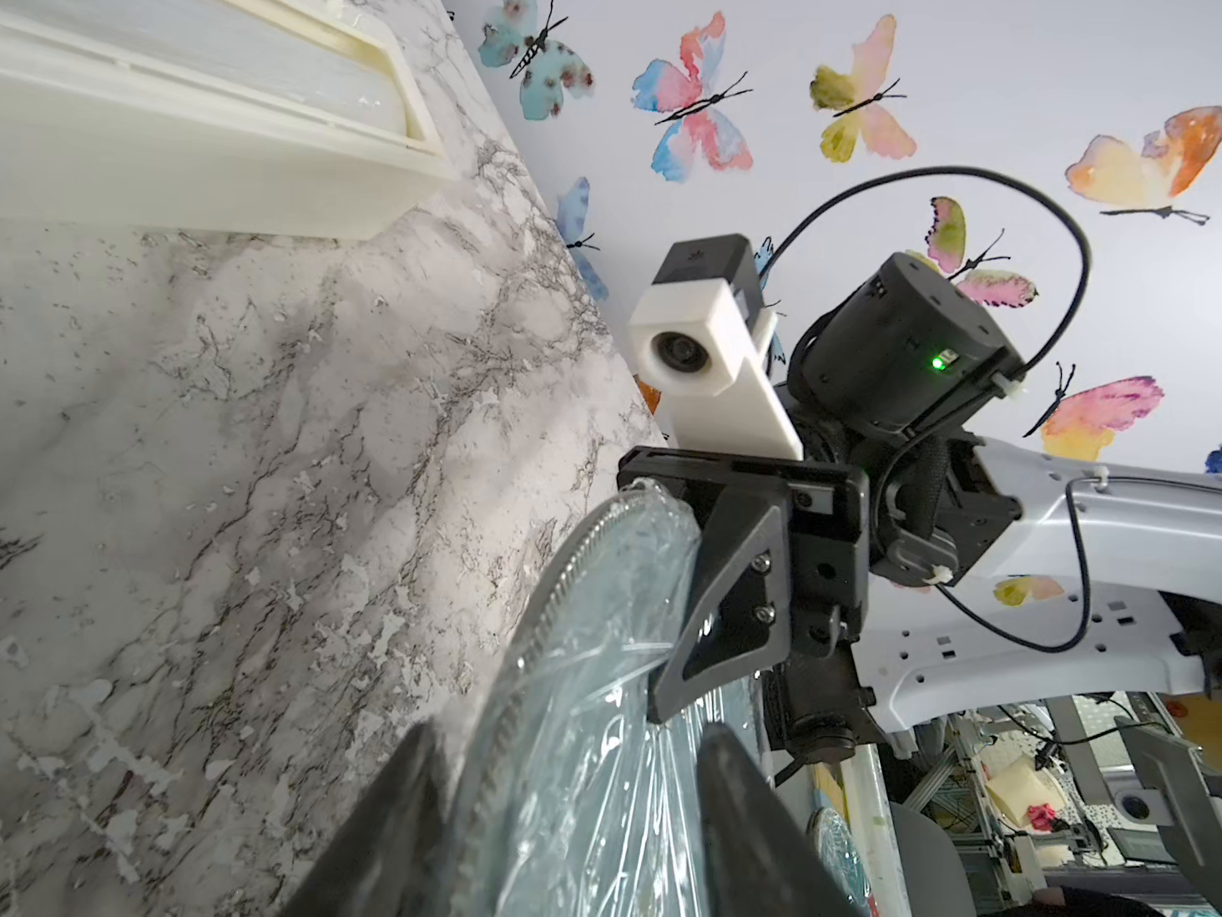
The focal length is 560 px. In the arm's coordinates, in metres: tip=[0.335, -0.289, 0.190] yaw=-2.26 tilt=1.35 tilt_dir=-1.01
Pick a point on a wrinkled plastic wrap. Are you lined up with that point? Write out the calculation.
Wrinkled plastic wrap: pixel (574, 675)
Where the gripper would land if it went straight down: (112, 837)
Gap right in the image ≈ 0.003 m
Gap up in the image ≈ 0.012 m
Image right, in the arm's axes = (cos(yaw), sin(yaw)) = (cos(-2.26), sin(-2.26)) = (-0.636, -0.772)
Image up, in the arm's axes = (-sin(yaw), cos(yaw)) = (0.772, -0.636)
Move = gap right * image right + gap up * image up = 0.003 * (-0.636, -0.772) + 0.012 * (0.772, -0.636) = (0.007, -0.010) m
New position = tip + move = (0.335, -0.289) + (0.007, -0.010) = (0.342, -0.299) m
Length of the move = sqrt(0.007^2 + (-0.010)^2) = 0.012 m
Lined up (within 0.02 m)? 0.012 < 0.02, so yes
